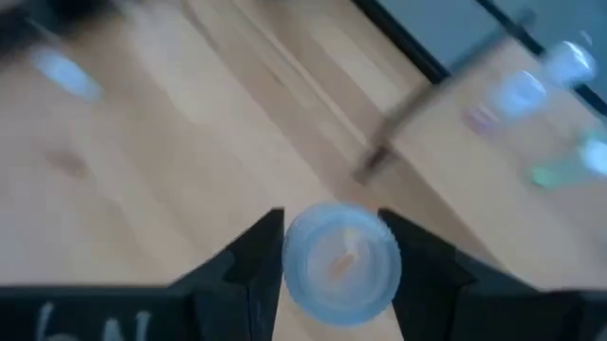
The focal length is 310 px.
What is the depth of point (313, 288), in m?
0.081
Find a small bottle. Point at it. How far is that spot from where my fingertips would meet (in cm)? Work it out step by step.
Where the fingertips would meet: at (332, 220), depth ≈ 10.9 cm
Small bottle: at (517, 98), depth ≈ 25.2 cm
Ahead = object depth - fingertip depth = 25.2 - 10.9 = 14.3 cm
Right of the fingertips ≈ 16.9 cm
Down from the fingertips ≈ -7.7 cm
Distance = √(ahead² + right² + down²) = √(14.3² + 16.9² + (-7.7)²) = 23.4 cm
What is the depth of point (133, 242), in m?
0.397
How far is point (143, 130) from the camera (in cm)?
43.7
